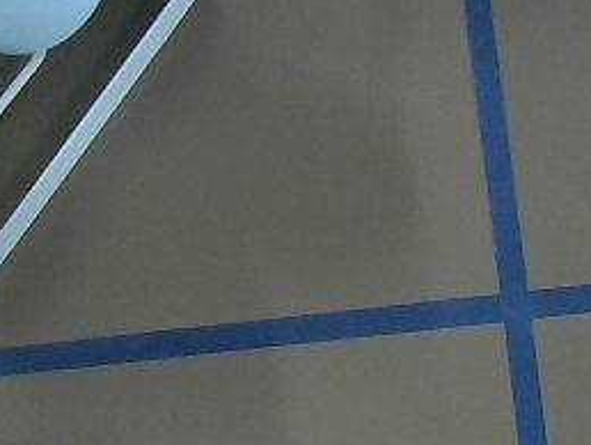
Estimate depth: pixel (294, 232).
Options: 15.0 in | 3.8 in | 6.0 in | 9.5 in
15.0 in
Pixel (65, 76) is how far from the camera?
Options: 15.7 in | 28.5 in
15.7 in
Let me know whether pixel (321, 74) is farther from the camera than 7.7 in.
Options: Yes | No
Yes
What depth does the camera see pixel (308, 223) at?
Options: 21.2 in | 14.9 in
14.9 in
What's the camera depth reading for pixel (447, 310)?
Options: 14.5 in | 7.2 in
14.5 in
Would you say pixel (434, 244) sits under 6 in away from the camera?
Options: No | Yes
No
